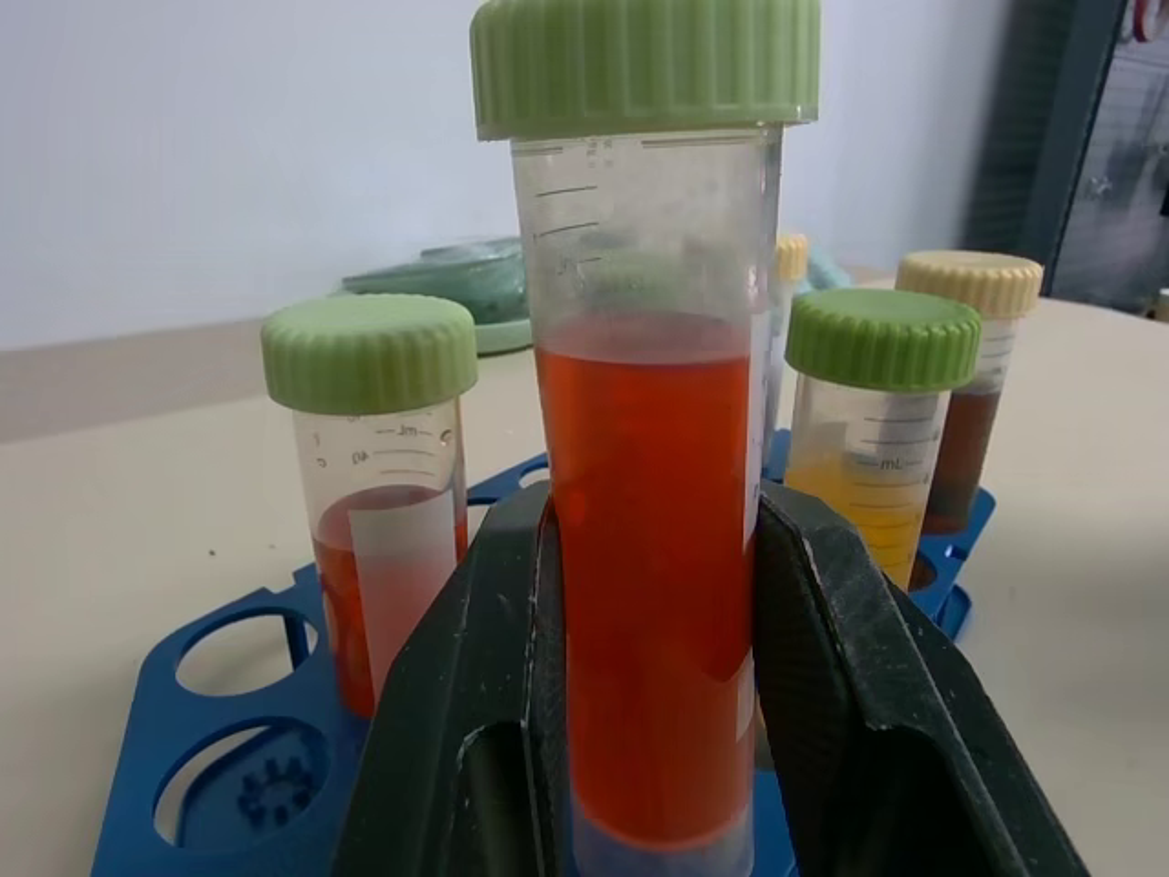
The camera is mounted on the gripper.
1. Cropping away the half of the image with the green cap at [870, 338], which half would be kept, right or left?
left
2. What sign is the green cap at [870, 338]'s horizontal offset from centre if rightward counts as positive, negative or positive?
positive
